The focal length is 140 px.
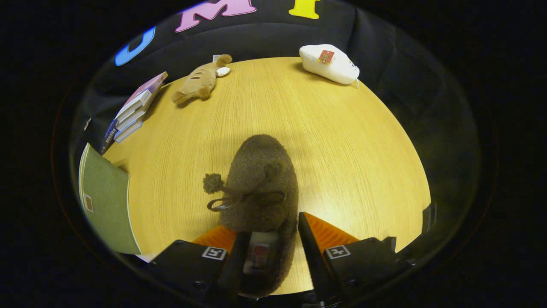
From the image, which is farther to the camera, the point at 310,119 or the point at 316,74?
the point at 316,74

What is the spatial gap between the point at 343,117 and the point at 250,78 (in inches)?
11.40

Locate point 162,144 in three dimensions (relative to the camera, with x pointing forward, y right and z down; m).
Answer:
(0.248, -0.270, -0.040)

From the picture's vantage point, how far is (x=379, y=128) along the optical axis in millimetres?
243

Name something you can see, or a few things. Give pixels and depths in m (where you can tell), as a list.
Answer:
- fuzzy brown shoe (261,180)
- wooden counter (342,141): 0.229 m
- plush toy (198,81): 0.272 m

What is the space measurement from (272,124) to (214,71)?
1.043ft

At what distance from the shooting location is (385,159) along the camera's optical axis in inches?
8.26

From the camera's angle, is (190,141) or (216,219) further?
(190,141)

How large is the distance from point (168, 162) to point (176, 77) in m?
0.581

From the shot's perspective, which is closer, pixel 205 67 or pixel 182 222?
pixel 182 222

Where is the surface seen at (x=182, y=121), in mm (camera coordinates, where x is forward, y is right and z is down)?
(277, -232, -108)

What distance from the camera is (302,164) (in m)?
0.213

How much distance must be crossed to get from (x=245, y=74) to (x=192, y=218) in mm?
456

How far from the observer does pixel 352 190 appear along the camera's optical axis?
7.45 inches

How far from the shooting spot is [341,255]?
2.27 inches

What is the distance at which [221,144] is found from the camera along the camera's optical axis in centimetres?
23.6

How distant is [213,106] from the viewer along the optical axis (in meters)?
0.289

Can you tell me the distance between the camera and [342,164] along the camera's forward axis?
8.24 inches
